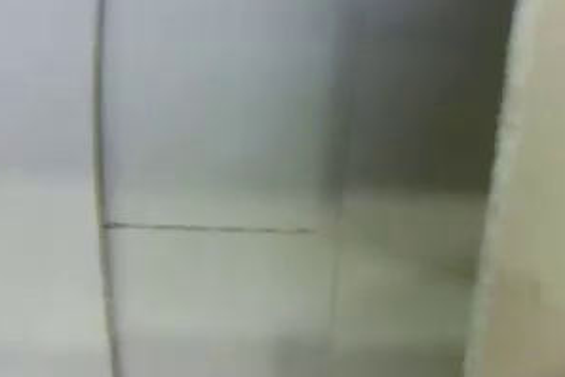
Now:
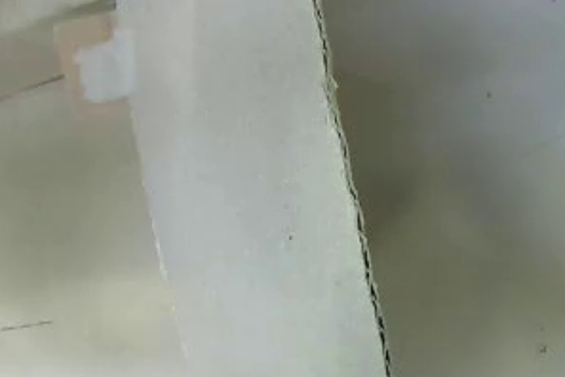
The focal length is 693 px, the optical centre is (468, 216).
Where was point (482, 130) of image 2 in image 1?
out of view
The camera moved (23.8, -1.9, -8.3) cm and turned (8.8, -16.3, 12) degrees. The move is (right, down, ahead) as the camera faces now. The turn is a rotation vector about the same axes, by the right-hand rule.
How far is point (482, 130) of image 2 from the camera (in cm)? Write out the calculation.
Match in image 1: out of view, so can't triangulate
Depth by eye ≈ 30.6 cm
